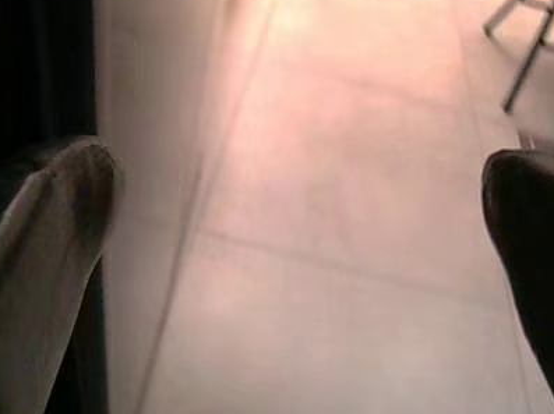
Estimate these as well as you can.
Prompt: distance from camera to the spot at 32,299, in cm? Answer in JSON.
Response: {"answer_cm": 7}

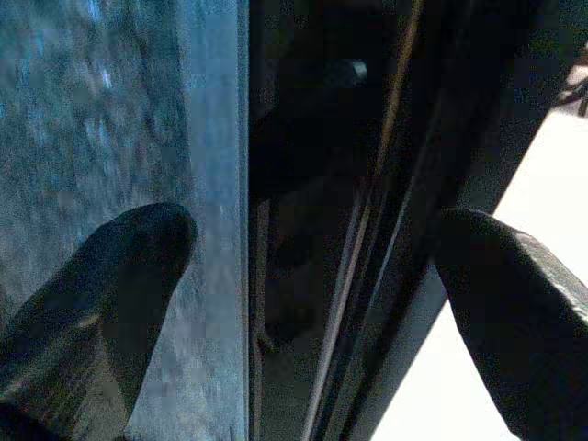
Prompt: distance from camera to the spot at 163,260, in cm? Answer in JSON.
Response: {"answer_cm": 8}

